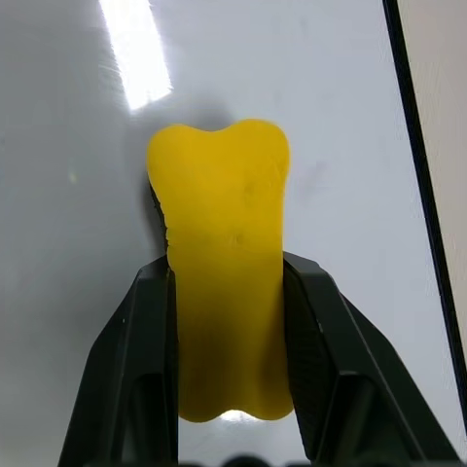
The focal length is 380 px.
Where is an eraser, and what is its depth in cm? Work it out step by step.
Location: (221, 263)
Edge pixels: (217, 130), (225, 411)
Span in pixels = √((225 − 217)² + (411 − 130)²) = 281 px
Actual span ≈ 6.4 cm
Depth = focal length × actual span ÷ span in pixels = 380 × 6.4 ÷ 281 = 8.7 cm
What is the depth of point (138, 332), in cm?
6.7
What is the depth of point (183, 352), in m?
0.09
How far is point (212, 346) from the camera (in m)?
0.08
